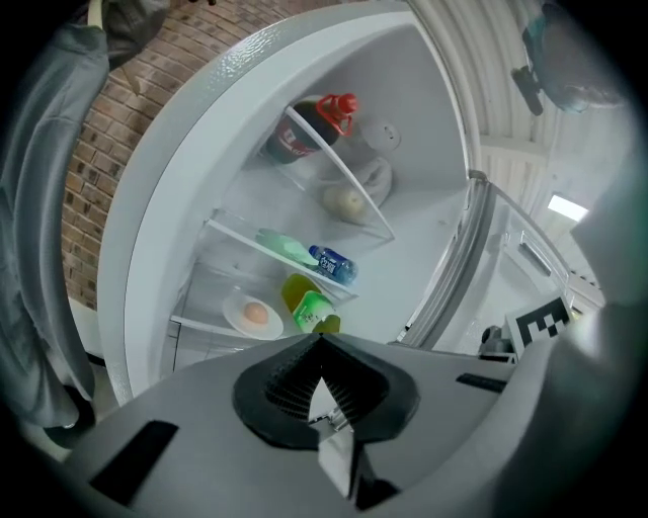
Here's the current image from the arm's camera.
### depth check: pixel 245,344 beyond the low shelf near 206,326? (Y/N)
Y.

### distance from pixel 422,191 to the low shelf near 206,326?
24.6in.

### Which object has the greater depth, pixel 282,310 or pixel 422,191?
Pixel 282,310.

